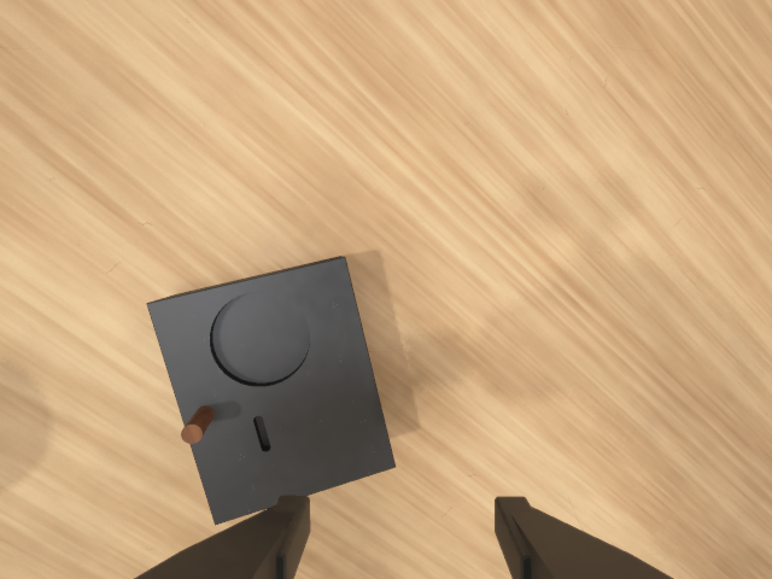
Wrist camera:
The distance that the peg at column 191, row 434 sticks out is 2 centimeters.
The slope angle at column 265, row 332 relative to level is 0 degrees.
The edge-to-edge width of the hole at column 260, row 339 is 4 centimeters.
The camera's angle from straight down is 11 degrees.
